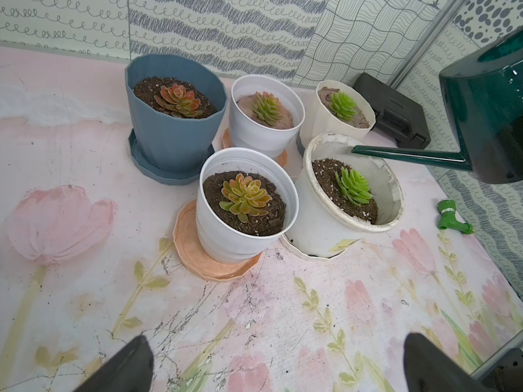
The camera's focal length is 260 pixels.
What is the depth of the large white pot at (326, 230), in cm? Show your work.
Real size: about 16.0 cm
Opposite edges: (296, 189), (403, 209)
Size in the image = sqrt((403 - 296)^2 + (209 - 189)^2) = 109 px
Depth = focal length * real size / size in the image = 260 * 16.0 / 109 = 38.2 cm
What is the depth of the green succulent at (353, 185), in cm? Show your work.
Real size: about 5.8 cm
Opposite edges: (341, 173), (369, 201)
Size in the image = sqrt((369 - 341)^2 + (201 - 173)^2) = 40 px
Depth = focal length * real size / size in the image = 260 * 5.8 / 40 = 37.7 cm
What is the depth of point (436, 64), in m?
0.811
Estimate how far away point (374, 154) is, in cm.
41.5
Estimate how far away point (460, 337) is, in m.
0.487
